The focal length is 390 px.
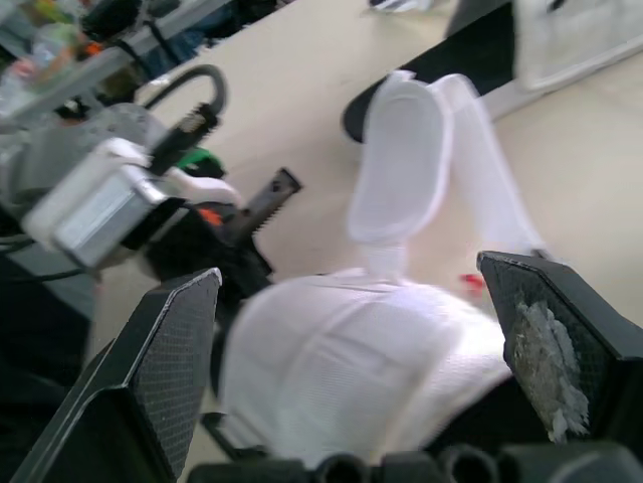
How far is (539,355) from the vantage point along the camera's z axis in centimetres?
7.5

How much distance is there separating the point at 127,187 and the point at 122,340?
0.106 metres

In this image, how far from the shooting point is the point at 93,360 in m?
0.064

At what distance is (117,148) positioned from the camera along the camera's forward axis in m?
0.160

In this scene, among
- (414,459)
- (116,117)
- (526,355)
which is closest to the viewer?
(414,459)

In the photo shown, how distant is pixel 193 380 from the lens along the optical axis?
8.0cm

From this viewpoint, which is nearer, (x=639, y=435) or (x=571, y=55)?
(x=639, y=435)

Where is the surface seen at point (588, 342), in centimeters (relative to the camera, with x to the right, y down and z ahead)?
(4.3, 1.6, 6.2)

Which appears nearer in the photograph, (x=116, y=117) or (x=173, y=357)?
(x=173, y=357)

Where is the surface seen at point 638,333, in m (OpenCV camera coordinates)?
(0.050, 0.014, 0.060)

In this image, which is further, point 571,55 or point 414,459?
point 571,55

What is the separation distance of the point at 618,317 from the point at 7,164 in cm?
27.4

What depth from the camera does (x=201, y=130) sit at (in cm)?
18.8

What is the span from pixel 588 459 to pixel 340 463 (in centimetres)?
3.3

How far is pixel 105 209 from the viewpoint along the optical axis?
0.155 metres

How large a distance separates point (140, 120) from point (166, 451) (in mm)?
190

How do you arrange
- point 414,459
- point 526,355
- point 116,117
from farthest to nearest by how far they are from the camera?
point 116,117, point 526,355, point 414,459

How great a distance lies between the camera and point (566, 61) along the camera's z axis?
0.248 m

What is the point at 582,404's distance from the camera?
6.3 cm

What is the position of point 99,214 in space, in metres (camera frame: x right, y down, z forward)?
(-0.090, -0.012, 0.155)

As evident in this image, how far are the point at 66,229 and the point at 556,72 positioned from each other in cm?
29.6

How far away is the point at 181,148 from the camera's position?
18.4cm

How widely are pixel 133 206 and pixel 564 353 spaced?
5.97 inches
